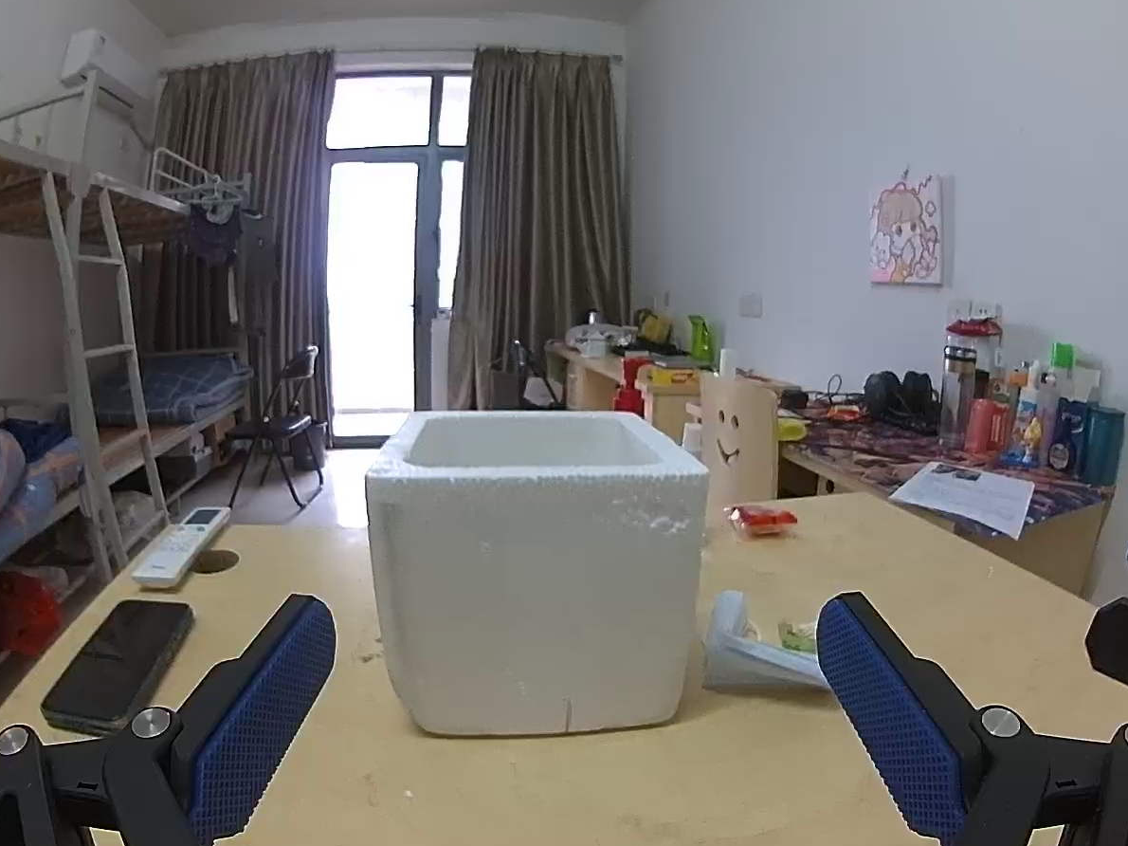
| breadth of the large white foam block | 16.9 cm. |
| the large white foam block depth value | 28.4 cm. |
